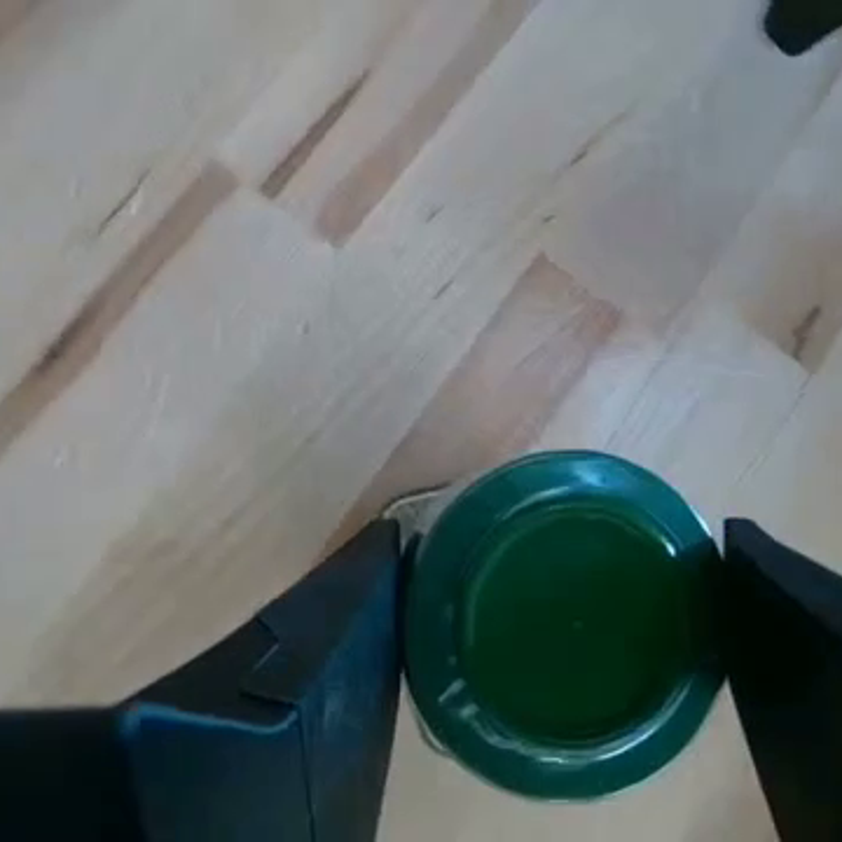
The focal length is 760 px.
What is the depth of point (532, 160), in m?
0.219
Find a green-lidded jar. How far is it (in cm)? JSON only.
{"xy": [564, 665], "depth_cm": 9.2}
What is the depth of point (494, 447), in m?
0.208
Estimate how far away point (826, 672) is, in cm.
7.2
